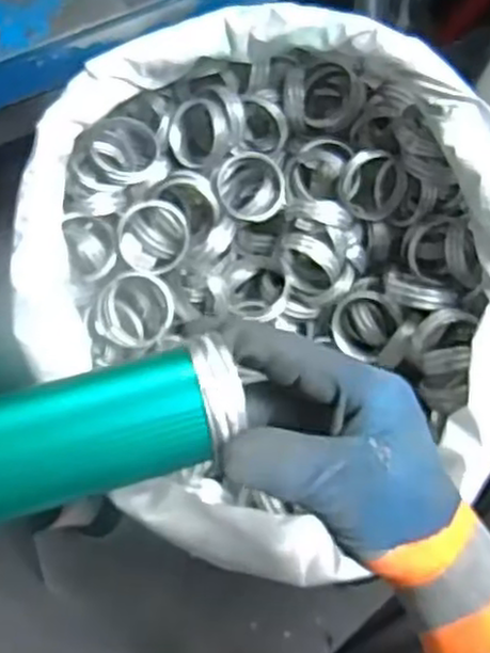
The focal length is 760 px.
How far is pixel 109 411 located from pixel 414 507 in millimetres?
139

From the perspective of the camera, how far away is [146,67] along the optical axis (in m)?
0.555

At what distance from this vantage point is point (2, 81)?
539 mm

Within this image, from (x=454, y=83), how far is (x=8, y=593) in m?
0.455

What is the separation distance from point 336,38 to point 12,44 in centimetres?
23.7

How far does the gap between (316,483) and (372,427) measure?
0.124 ft

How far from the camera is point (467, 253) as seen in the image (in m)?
0.575

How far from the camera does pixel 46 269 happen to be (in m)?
0.557

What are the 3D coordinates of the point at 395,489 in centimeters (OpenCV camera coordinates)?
(6.6, 6.9, 34.1)

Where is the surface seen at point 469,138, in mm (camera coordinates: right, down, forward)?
(162, -137, 531)

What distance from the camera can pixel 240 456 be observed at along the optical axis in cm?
31.8

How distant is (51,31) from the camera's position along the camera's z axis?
0.522m

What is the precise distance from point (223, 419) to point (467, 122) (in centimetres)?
32.7

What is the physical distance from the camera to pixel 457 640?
35.4 cm

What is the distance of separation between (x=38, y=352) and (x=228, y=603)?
1.581 feet

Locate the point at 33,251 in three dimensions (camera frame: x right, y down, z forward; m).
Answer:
(-0.151, -0.056, 0.550)

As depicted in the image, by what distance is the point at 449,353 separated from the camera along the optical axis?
1.820 ft

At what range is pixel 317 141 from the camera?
0.633m
